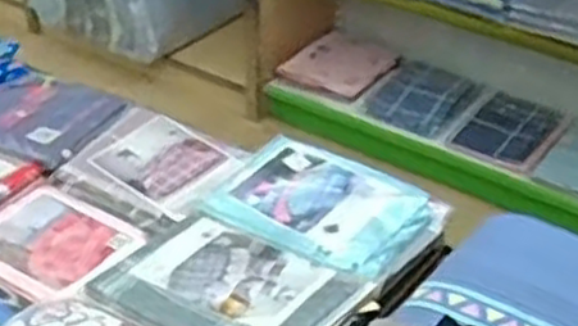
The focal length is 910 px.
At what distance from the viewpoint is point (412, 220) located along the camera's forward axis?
5.900 feet

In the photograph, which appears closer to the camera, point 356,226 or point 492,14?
point 356,226

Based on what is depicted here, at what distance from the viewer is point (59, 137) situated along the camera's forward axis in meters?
2.13

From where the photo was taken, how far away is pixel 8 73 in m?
2.42

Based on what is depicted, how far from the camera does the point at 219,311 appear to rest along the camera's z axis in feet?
4.93

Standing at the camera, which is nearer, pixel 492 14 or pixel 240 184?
pixel 240 184

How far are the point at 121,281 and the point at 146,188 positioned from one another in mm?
490

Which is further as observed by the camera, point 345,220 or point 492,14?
point 492,14

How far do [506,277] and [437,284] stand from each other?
125mm

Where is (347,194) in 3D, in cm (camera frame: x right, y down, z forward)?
(11.9, 6.4, 183.0)

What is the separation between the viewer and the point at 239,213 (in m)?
1.81

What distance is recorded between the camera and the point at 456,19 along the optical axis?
2.87 m

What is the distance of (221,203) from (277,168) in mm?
158

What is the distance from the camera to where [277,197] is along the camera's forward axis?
1863mm

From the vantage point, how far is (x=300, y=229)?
1780mm

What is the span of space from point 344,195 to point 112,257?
0.47m

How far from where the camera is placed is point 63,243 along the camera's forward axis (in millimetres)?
1826

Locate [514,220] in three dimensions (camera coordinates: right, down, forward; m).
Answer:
(0.418, 0.105, 1.662)

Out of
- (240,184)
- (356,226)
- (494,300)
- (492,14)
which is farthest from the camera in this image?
(492,14)

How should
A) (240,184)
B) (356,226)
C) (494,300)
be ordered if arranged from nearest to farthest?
(494,300) → (356,226) → (240,184)

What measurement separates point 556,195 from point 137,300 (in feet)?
5.59

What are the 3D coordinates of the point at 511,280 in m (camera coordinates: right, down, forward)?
(0.396, 0.208, 1.586)

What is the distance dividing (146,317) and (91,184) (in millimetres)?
595
